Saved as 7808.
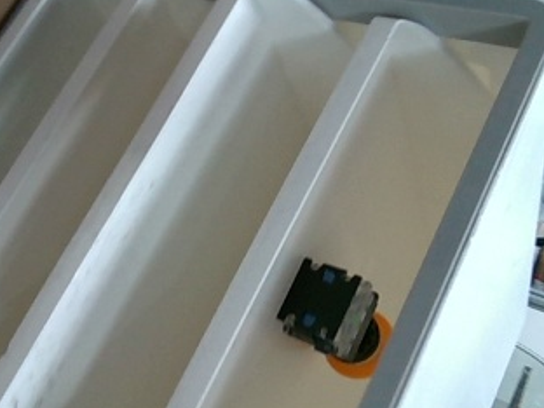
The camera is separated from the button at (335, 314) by 29.5 cm.
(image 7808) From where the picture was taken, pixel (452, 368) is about 28.7 cm away.
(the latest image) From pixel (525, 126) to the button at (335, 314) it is 10.6 cm.
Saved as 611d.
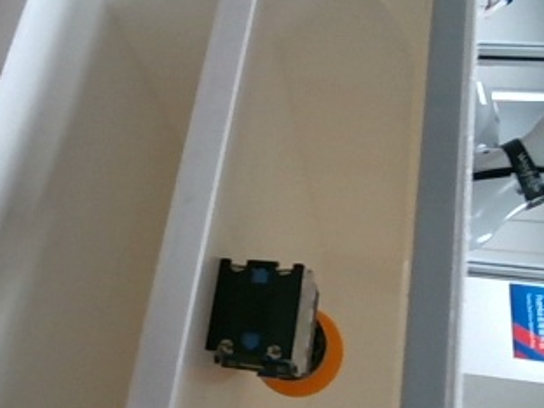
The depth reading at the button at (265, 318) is 21.4 cm.
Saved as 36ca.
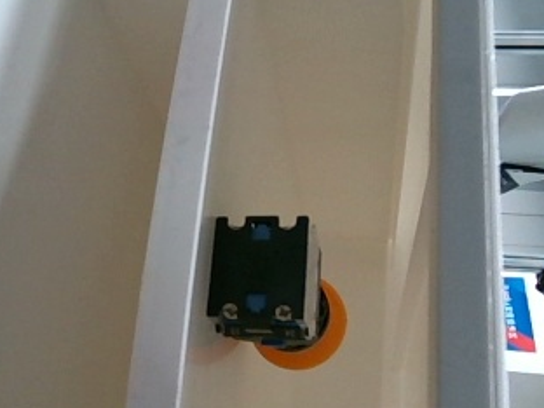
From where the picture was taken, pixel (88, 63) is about 24.9 cm away.
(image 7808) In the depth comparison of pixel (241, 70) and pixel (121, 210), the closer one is pixel (121, 210).
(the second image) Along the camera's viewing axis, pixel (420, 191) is 17.5 cm out.
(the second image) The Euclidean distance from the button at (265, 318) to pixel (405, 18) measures 13.2 cm.
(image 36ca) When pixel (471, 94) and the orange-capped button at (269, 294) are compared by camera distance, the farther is the orange-capped button at (269, 294).
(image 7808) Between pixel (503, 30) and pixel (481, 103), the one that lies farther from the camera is pixel (481, 103).
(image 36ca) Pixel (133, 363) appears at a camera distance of 14.3 cm.
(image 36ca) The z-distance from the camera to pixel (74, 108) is 23.7 cm.
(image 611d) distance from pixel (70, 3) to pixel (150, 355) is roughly 13.2 cm
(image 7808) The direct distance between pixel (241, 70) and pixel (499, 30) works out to 11.6 cm.
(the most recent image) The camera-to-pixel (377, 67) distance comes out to 30.2 cm.
